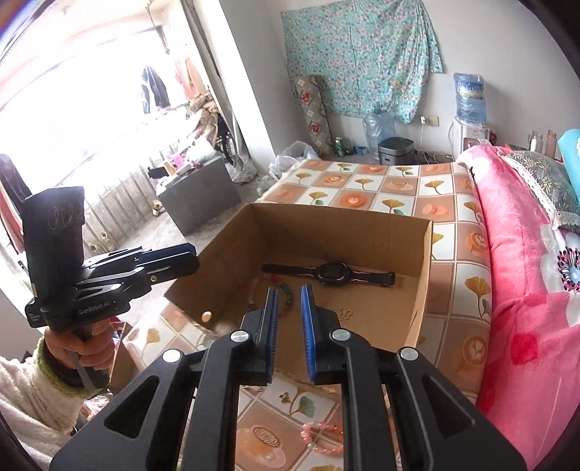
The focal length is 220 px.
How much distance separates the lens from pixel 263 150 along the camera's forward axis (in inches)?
71.14

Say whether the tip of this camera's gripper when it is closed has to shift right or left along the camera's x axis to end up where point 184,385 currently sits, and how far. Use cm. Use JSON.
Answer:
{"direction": "left", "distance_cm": 3.6}

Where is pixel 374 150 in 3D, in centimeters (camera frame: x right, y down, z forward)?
(73.6, -75.3, 167.7)

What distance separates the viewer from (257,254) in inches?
16.77

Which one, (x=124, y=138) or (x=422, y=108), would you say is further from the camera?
(x=124, y=138)

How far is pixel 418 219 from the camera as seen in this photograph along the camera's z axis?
0.794 feet

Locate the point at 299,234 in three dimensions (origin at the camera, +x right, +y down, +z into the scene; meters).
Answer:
(0.020, -0.009, 0.379)

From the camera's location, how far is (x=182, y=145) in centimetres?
181.4

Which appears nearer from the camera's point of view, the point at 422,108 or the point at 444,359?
the point at 444,359

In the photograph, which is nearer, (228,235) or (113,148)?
(228,235)

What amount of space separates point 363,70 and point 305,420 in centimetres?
208.4

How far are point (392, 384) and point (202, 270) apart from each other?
311 millimetres

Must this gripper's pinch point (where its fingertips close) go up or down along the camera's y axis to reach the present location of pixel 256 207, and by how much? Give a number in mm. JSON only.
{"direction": "up", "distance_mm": 93}

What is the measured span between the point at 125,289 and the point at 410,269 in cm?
34.8

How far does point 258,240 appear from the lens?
0.424m

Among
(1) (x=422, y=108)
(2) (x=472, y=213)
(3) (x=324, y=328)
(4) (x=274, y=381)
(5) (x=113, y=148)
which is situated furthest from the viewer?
(5) (x=113, y=148)

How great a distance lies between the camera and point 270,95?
1579 millimetres

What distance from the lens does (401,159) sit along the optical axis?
137.6 centimetres

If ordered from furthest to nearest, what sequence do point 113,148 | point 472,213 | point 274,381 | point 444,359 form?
point 113,148
point 472,213
point 274,381
point 444,359

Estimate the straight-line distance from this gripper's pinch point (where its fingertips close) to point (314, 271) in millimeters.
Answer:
245

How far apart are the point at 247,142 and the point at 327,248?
1.766 meters

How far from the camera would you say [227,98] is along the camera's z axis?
157.8 centimetres

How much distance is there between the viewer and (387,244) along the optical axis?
0.295 m

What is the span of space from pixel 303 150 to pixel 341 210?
165.4 centimetres

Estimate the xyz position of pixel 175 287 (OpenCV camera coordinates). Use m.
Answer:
(-0.159, 0.069, 0.283)

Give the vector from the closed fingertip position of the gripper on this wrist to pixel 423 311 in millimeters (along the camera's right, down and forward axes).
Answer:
(113, 24, 26)

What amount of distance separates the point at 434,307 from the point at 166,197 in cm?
161.3
